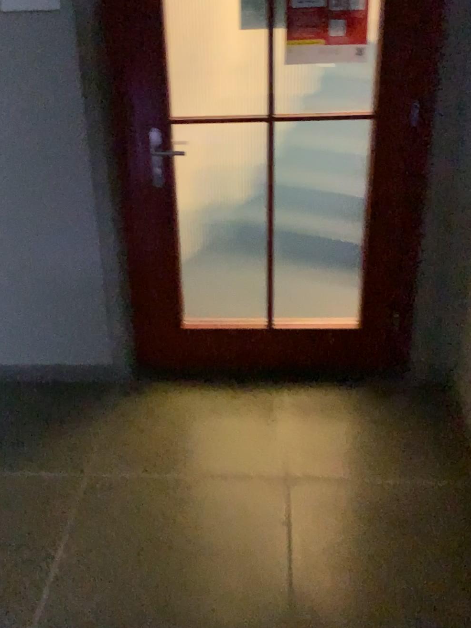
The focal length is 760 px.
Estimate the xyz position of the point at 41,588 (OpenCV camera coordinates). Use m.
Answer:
(-0.58, 0.82, 2.27)

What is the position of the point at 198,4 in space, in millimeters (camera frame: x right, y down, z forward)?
(-184, -1562, 3820)

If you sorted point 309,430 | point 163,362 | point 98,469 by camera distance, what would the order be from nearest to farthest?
point 98,469, point 309,430, point 163,362

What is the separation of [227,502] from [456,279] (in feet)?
4.09

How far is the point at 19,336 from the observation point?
10.7 ft

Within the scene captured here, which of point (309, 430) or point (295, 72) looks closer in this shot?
point (295, 72)

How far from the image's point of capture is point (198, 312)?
3751 millimetres

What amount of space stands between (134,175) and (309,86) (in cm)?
75

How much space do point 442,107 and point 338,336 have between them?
104cm

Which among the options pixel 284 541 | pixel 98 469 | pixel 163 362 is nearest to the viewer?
pixel 284 541

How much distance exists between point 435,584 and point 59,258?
1.84 m

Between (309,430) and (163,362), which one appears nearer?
(309,430)

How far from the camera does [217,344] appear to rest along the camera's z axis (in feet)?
10.8

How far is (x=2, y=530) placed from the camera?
2489 millimetres

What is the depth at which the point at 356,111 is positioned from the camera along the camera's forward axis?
9.31 feet

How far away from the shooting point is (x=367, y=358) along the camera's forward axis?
3.30m

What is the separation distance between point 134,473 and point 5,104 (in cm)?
143

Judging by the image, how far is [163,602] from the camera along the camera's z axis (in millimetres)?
2223

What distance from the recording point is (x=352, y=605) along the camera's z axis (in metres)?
2.20

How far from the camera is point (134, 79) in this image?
279cm

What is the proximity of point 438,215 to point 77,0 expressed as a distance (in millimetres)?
1537

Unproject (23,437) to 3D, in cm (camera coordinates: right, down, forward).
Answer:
(-82, 48, 294)
